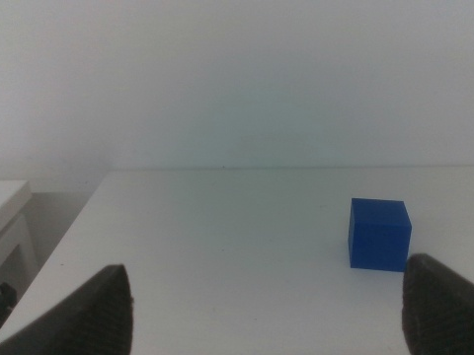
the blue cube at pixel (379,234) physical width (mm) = 54
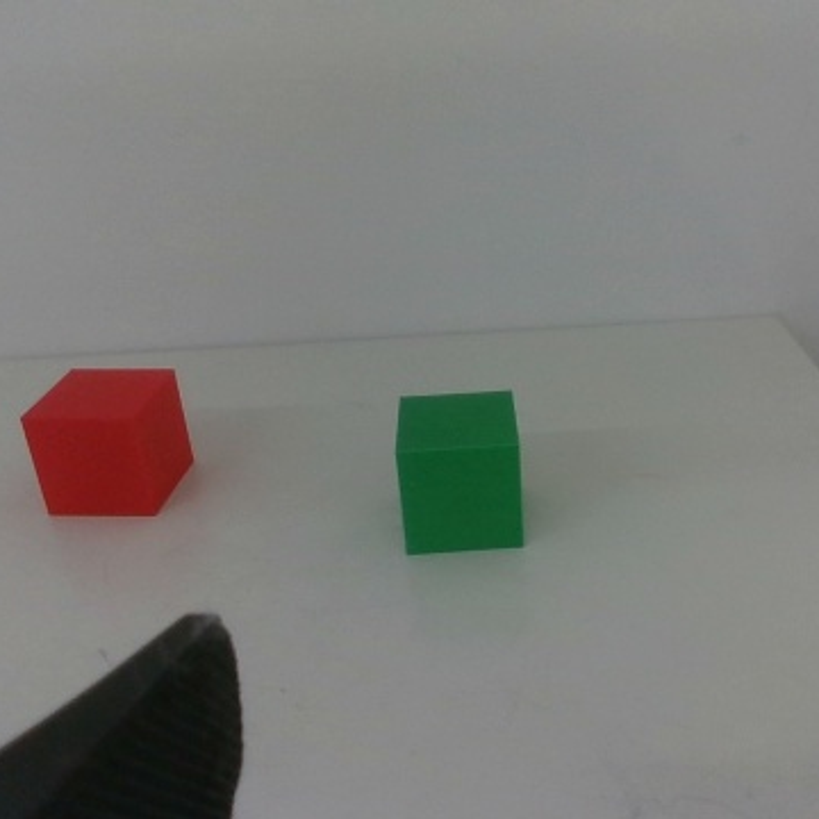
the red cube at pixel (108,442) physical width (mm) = 73
